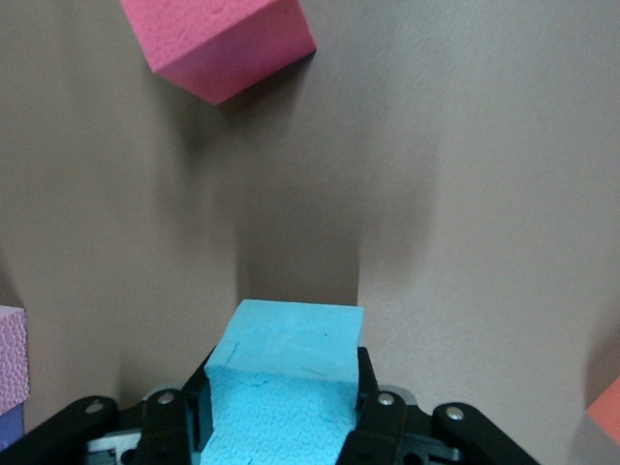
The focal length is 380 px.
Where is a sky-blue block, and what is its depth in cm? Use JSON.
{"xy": [281, 368], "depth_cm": 13.1}
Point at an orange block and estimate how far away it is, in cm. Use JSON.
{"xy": [604, 411], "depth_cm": 18.5}
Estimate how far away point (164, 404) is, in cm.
11.2
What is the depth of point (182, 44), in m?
0.135
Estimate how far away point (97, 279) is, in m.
0.219
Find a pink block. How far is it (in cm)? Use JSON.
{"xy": [214, 47], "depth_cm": 14.1}
